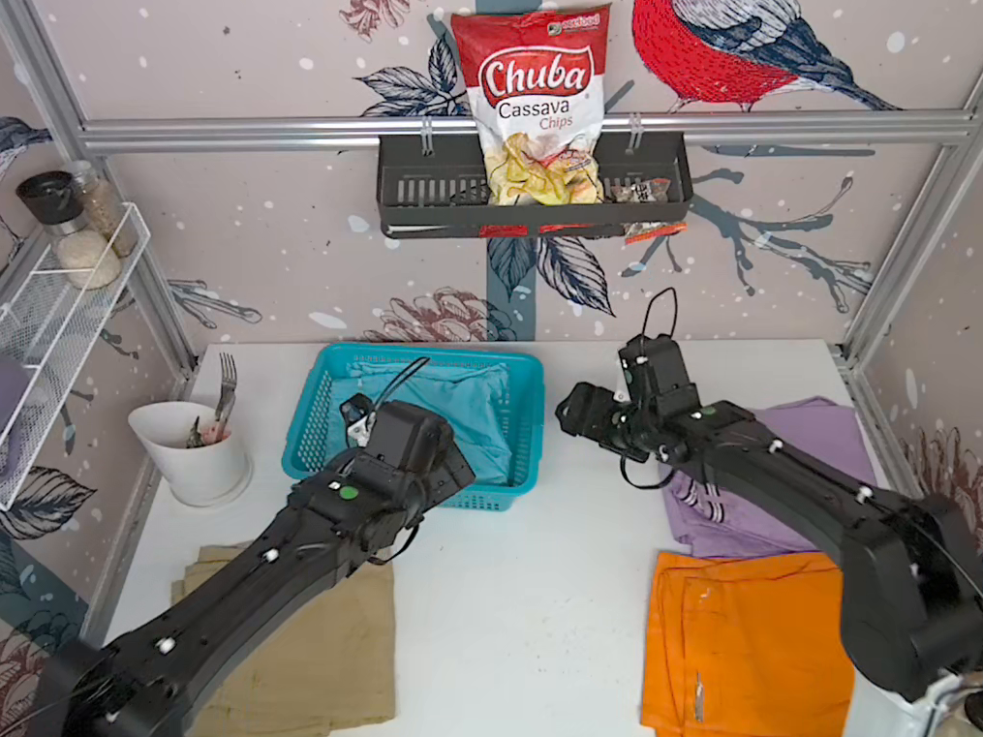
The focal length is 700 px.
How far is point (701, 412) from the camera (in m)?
0.709
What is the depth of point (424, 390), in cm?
108.4
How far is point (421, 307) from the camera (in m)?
1.221
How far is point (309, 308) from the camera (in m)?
1.221
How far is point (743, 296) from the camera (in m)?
1.217
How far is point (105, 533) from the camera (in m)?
1.071
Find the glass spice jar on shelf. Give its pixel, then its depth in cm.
(107, 208), 87.5 cm
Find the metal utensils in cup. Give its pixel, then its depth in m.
(217, 429), 1.020 m
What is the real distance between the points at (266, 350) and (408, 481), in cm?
68.9
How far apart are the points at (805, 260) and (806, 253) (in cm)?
1.4
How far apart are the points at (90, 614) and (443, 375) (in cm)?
60.7
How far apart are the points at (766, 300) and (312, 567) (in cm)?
98.0
